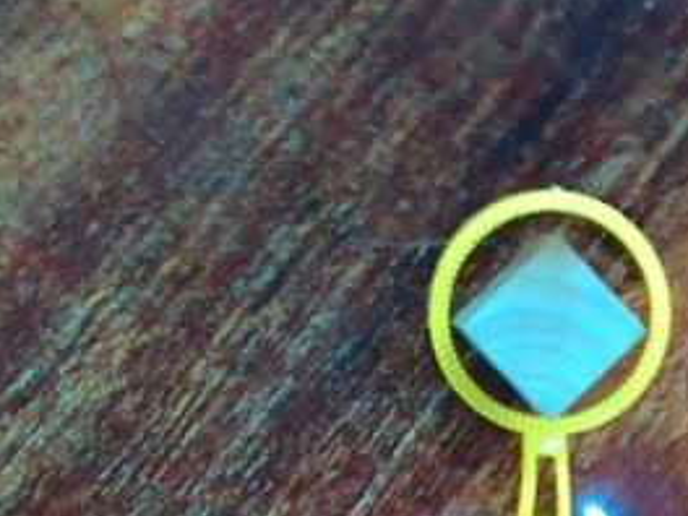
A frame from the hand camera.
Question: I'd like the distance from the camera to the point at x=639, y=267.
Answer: I'd estimate 0.288m.

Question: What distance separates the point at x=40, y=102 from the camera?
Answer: 0.292m.

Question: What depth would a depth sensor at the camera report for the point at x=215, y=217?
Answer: It's roughly 0.291m from the lens.

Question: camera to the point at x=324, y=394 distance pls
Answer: Roughly 0.290m.

